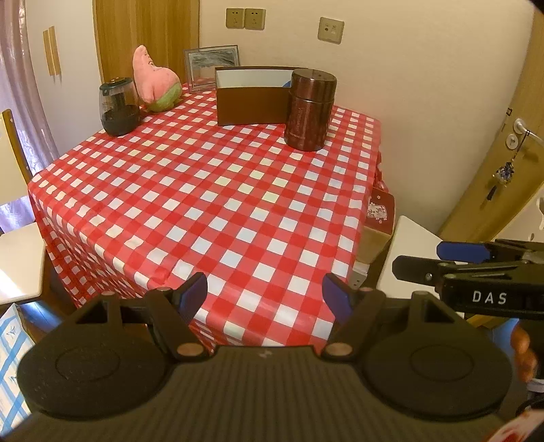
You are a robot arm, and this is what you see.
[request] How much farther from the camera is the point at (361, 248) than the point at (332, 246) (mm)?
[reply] Approx. 436 millimetres
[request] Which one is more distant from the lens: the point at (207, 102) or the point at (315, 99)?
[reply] The point at (207, 102)
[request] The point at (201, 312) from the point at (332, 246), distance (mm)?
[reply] Approx. 237 millimetres
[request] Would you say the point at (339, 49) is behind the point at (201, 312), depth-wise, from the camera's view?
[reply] Yes
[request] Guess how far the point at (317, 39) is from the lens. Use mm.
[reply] Approx. 736 millimetres
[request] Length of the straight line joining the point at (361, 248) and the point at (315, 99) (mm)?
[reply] Approx. 550 millimetres
